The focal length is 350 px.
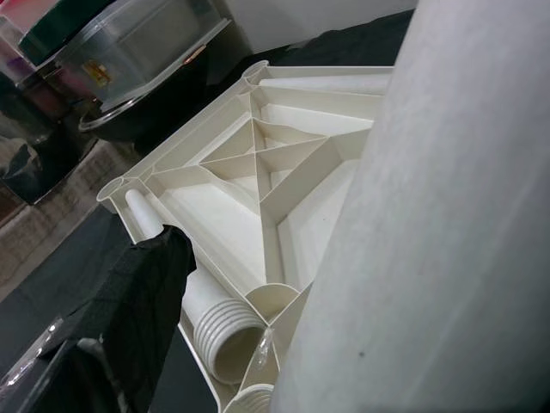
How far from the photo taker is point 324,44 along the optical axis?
618 millimetres

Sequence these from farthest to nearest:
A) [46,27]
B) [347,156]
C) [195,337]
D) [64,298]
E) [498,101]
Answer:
[46,27]
[64,298]
[347,156]
[195,337]
[498,101]

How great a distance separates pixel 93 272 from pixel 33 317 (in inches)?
3.55

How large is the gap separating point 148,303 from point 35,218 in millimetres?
959

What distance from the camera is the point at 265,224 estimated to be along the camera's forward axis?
289 mm

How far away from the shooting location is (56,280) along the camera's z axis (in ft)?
1.590

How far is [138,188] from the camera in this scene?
1.625ft

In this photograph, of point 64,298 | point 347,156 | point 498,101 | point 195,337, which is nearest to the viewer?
point 498,101

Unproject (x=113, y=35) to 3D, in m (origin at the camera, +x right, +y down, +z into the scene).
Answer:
(-0.285, -0.289, 0.603)

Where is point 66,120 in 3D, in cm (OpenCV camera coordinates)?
(-57.0, -22.4, 93.8)

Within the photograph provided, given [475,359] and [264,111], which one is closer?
[475,359]

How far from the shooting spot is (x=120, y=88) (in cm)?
70.7

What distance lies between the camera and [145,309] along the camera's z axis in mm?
72

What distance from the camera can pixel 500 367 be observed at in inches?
2.37

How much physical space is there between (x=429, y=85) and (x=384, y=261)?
33mm

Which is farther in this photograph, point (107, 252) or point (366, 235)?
point (107, 252)

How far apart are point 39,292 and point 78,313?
52.3 centimetres

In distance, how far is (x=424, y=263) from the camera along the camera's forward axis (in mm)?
61

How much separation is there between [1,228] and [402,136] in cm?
100.8

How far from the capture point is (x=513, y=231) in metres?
0.054

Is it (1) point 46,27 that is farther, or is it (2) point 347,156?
(1) point 46,27

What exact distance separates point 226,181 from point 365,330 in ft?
1.095

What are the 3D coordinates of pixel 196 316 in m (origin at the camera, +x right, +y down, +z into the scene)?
(-0.054, 0.074, 0.230)
